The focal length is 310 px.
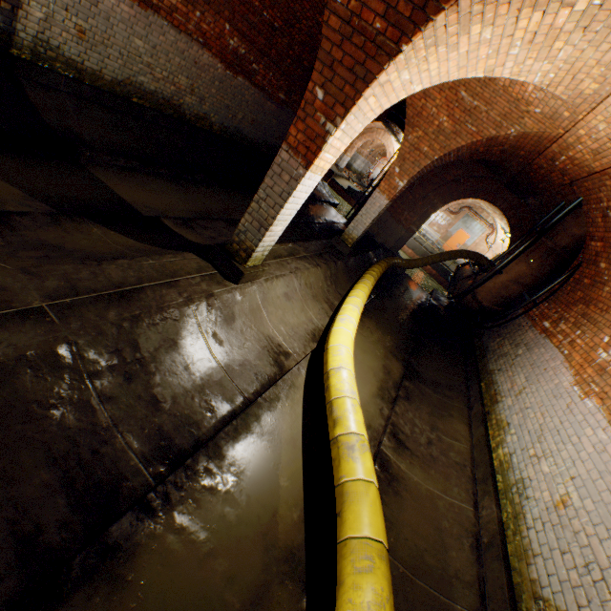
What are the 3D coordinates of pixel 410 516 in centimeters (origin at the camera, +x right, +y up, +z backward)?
(124, -250, -361)

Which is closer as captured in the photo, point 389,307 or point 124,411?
point 124,411

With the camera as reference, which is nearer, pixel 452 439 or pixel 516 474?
pixel 516 474

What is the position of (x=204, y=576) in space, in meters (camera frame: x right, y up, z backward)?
(-0.75, -2.01, -2.26)

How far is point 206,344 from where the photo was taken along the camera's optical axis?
3.54 m

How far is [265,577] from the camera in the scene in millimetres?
2486

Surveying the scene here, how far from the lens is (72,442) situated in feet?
7.23

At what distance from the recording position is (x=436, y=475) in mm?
4340

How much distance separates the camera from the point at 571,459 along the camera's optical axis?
142 inches

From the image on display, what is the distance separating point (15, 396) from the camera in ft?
6.77

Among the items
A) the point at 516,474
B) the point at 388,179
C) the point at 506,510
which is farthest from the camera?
the point at 388,179

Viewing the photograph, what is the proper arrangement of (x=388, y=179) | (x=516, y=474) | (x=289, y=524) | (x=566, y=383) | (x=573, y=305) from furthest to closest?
1. (x=388, y=179)
2. (x=573, y=305)
3. (x=566, y=383)
4. (x=516, y=474)
5. (x=289, y=524)

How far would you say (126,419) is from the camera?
2535 millimetres

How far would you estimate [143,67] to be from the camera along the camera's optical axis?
6.23 metres

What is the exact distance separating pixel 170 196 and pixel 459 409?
7.14 m

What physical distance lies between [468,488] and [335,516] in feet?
7.18

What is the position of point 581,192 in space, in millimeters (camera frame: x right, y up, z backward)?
(5612, 2297, -6203)

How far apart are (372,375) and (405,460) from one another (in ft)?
5.61

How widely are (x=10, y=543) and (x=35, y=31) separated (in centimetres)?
688

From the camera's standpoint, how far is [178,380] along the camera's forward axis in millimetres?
3061

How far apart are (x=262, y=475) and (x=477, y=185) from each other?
11968 millimetres

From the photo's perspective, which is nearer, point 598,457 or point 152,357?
point 152,357

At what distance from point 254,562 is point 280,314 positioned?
3.15 meters
